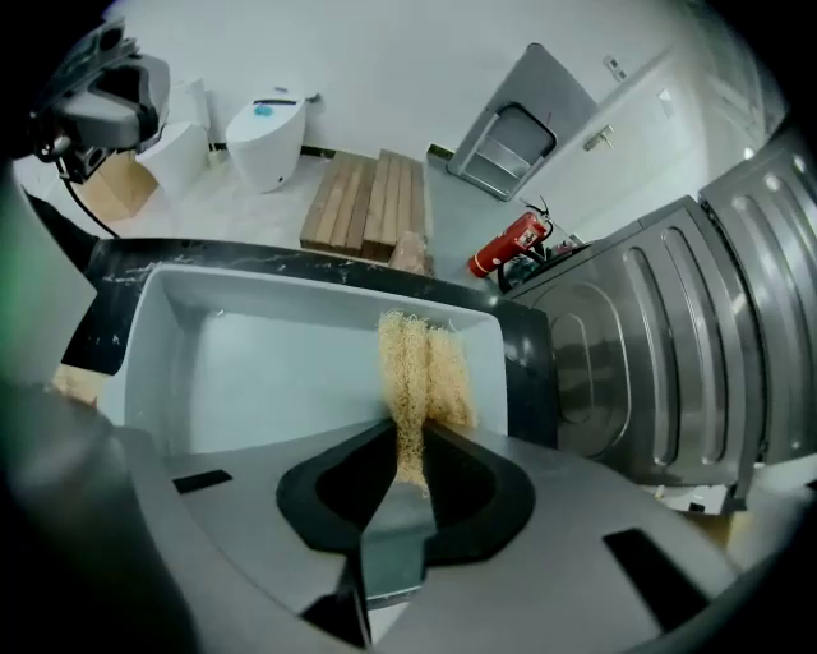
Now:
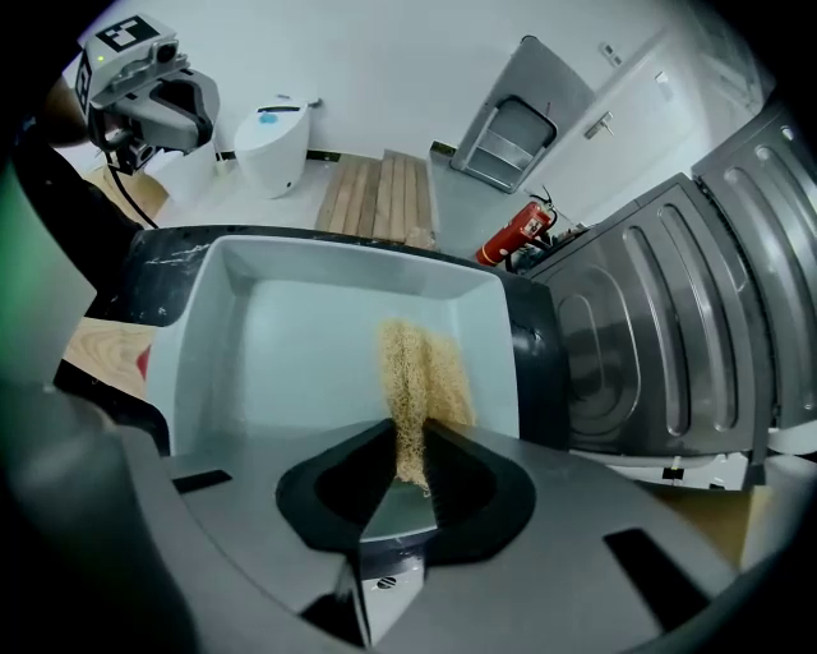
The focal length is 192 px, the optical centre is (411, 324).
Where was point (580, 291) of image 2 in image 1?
[574, 310]
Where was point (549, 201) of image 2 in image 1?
[546, 212]
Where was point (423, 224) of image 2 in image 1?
[415, 227]
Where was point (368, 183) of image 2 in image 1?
[362, 182]
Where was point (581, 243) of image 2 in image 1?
[578, 260]
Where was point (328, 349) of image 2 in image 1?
[287, 400]
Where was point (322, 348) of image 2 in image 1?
[280, 398]
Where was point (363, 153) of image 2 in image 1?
[359, 152]
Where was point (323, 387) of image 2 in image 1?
[283, 444]
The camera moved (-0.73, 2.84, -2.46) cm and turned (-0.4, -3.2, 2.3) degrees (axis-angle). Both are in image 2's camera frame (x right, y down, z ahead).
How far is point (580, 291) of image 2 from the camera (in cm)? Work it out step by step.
In image 1: (574, 310)
Lens distortion: too large to triangulate
Estimated depth: about 38.2 cm
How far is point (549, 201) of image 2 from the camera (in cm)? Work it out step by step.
In image 1: (546, 212)
Lens distortion: too large to triangulate
Estimated depth: about 61.2 cm
